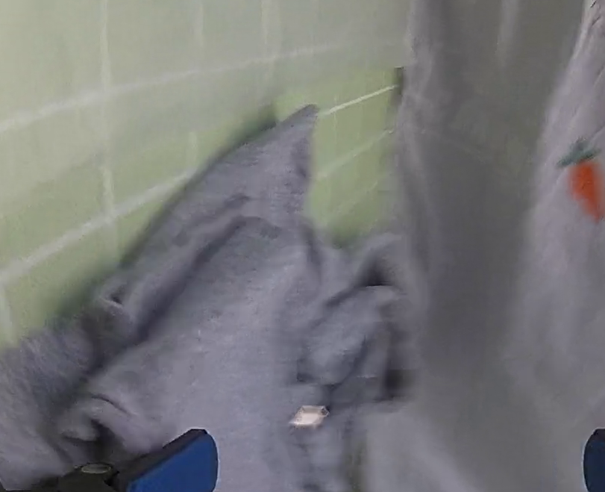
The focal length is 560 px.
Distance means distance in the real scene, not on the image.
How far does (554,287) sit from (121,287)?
407 millimetres

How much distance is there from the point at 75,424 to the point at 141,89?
0.096 meters

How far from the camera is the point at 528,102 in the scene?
39.8 cm

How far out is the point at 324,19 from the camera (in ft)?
0.866

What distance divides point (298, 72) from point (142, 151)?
11.5cm

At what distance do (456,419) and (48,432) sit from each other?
0.512 m

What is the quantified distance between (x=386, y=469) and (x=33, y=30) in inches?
23.27

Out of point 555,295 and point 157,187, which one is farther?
point 555,295

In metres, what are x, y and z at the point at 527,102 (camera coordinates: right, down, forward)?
(0.173, -0.116, 0.398)

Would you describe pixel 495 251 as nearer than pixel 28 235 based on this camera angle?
No

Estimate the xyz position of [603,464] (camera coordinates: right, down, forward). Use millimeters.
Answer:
(68, 50, 105)

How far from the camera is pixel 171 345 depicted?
0.150 metres

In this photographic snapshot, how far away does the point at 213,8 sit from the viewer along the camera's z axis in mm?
178

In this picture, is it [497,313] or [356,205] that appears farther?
[497,313]

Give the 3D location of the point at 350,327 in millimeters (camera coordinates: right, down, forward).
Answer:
(31, 54, 362)

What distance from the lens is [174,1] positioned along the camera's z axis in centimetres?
15.8

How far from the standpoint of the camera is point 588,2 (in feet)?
1.127

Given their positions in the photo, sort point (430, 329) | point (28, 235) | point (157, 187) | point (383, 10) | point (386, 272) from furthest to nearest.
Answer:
point (430, 329)
point (386, 272)
point (383, 10)
point (157, 187)
point (28, 235)

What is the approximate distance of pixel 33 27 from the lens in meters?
0.112

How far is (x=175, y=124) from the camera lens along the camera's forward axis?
179 millimetres

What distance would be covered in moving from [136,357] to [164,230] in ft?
0.178

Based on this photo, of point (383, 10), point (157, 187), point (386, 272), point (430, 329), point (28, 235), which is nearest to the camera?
point (28, 235)

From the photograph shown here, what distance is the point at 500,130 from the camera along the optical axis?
418 mm
